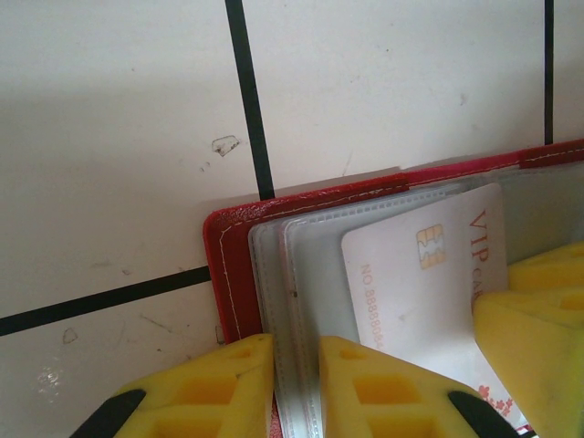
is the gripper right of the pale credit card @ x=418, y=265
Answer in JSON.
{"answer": false}
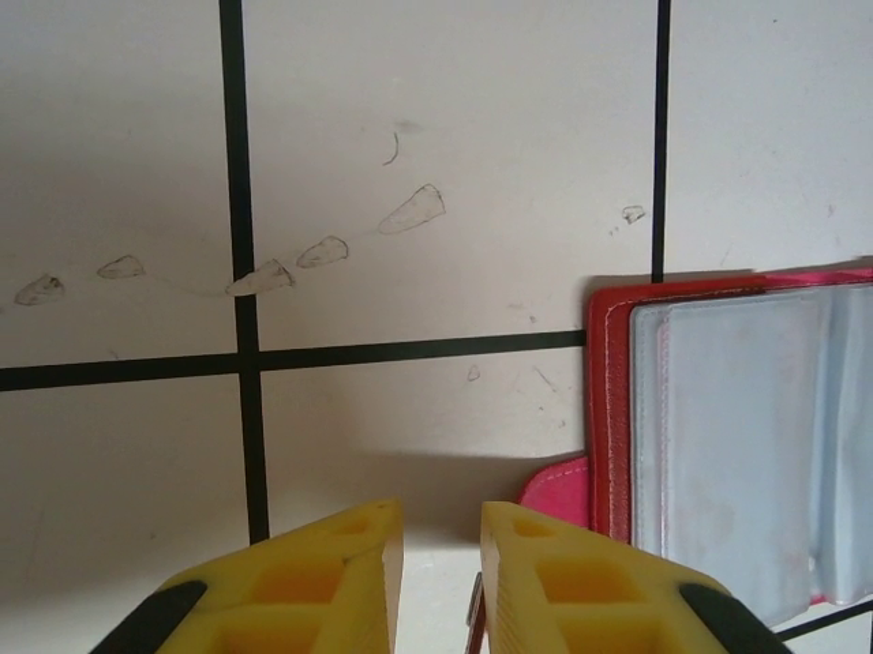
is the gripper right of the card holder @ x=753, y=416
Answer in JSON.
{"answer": false}
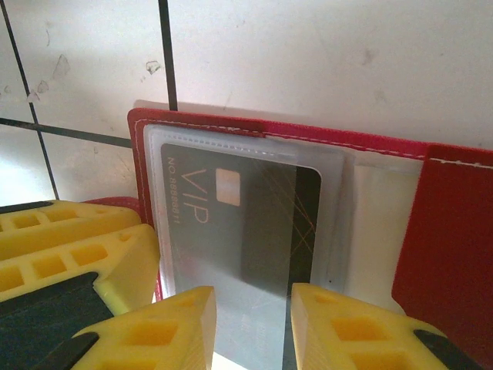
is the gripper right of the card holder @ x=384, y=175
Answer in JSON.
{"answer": false}
